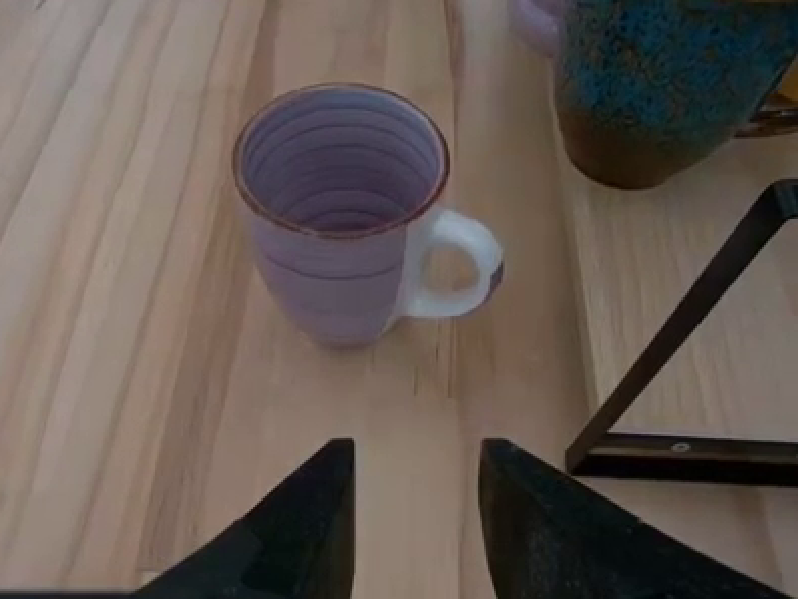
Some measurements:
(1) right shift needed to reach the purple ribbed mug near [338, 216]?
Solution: No.
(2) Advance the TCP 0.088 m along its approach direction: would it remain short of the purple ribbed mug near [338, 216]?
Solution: Yes.
